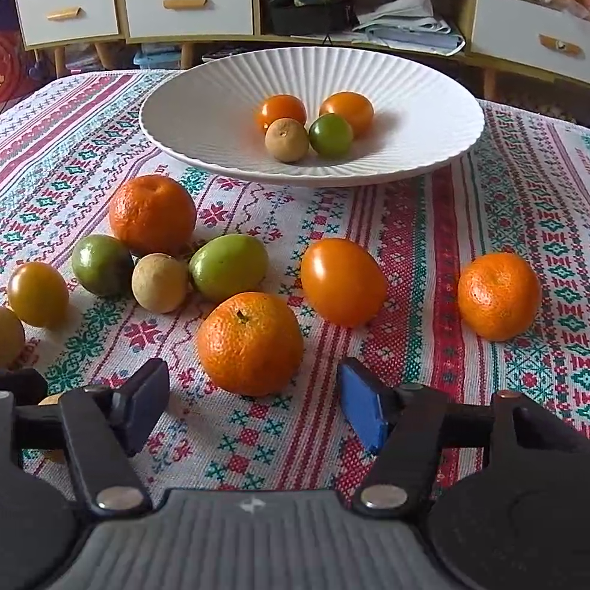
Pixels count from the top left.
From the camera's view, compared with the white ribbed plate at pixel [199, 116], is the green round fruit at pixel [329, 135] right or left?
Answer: Right
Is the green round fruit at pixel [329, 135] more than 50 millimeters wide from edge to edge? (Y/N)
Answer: N
